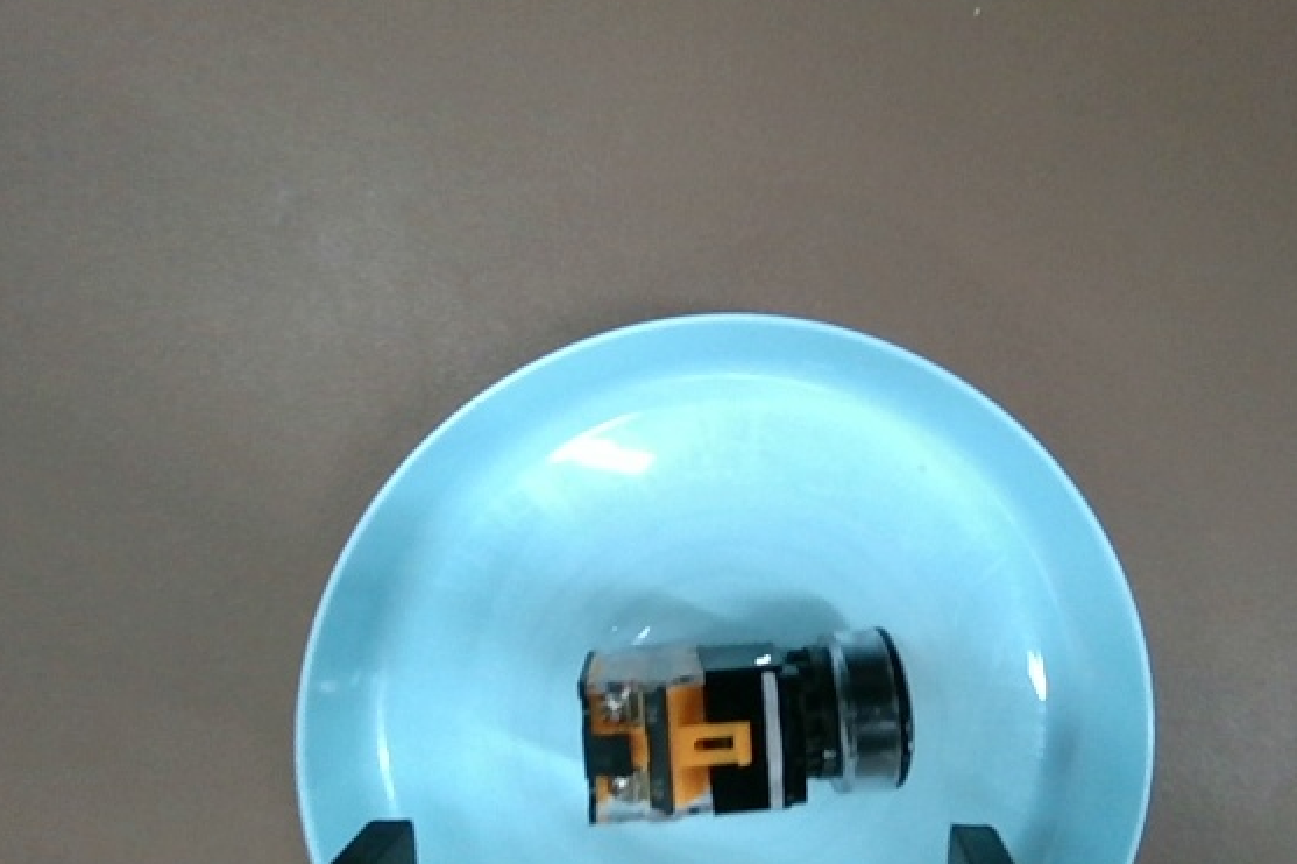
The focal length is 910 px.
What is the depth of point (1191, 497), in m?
0.219
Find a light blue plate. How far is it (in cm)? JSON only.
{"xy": [713, 478], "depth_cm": 20.5}
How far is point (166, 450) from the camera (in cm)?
20.2
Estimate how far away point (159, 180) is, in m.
0.199
